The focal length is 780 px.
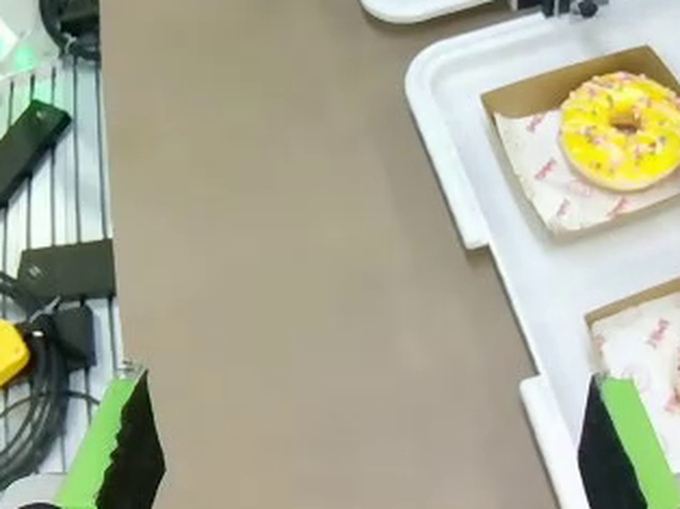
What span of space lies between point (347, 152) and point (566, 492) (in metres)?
0.301

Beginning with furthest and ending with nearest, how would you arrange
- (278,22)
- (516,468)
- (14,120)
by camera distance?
1. (14,120)
2. (278,22)
3. (516,468)

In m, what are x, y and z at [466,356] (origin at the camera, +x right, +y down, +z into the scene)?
(0.082, 0.067, 0.505)

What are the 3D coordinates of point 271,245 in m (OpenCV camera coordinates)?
(-0.049, -0.006, 0.569)

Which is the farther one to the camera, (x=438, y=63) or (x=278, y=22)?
(x=278, y=22)

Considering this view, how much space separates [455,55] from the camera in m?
0.590

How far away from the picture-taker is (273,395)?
51.6 centimetres

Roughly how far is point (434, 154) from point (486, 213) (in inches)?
2.21

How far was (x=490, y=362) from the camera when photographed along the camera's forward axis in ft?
1.640

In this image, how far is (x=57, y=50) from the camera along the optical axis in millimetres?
910

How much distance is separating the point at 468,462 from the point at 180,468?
7.32 inches

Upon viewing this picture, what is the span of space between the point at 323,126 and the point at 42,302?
336mm

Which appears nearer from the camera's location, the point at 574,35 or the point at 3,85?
the point at 574,35

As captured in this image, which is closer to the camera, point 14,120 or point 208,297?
point 208,297

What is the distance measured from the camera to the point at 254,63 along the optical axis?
0.658 m

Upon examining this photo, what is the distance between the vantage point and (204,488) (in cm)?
49.3

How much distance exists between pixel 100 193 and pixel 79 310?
14.5cm

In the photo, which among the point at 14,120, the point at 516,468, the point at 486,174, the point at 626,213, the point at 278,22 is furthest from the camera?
the point at 14,120

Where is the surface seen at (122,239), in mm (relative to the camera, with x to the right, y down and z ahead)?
(-169, -10, 596)

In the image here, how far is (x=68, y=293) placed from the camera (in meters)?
0.738

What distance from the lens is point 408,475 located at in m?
0.475

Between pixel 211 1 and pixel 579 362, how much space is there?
470 millimetres

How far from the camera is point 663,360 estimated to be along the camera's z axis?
46.9cm
